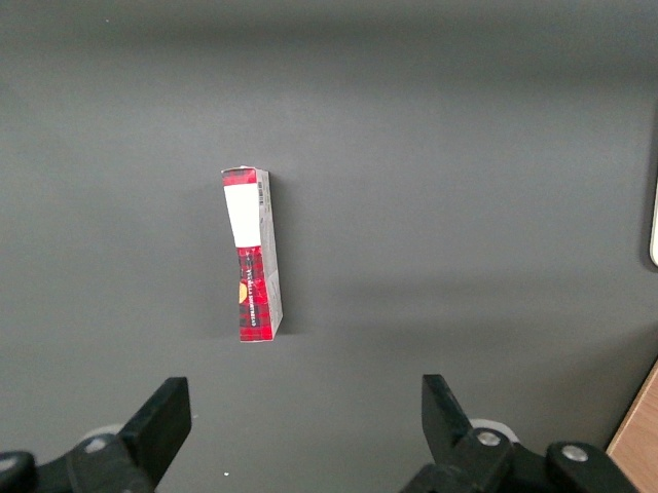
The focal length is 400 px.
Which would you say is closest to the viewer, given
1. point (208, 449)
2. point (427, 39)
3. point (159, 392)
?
point (159, 392)

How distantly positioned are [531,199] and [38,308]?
0.68 metres

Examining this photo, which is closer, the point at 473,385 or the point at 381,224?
the point at 381,224

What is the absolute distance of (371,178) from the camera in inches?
20.29

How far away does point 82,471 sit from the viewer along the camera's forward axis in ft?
0.28

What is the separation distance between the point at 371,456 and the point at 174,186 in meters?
0.48

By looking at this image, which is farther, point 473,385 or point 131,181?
point 473,385

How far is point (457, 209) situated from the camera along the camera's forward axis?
522 mm

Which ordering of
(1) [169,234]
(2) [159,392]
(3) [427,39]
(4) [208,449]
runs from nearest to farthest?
(2) [159,392], (3) [427,39], (1) [169,234], (4) [208,449]

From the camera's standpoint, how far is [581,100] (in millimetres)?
497

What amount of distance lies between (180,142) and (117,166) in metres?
0.09

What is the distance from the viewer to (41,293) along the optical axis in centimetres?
54.2

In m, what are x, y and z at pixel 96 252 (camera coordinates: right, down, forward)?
(-0.316, 0.000, 0.532)

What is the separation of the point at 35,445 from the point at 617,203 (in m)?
0.91

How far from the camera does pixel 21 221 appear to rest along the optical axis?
1.719 ft

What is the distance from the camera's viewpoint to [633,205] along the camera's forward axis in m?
0.52

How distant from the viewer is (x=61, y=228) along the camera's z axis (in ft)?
1.73

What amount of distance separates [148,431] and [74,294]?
527 millimetres

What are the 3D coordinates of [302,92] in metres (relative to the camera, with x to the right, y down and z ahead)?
(-0.036, -0.198, 0.496)

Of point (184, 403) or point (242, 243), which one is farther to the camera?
point (242, 243)

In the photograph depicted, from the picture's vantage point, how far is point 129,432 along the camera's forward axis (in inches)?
4.14

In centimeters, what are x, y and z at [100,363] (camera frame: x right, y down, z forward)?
(-32.9, 15.8, 56.2)

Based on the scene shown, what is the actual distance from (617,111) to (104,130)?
0.65 meters
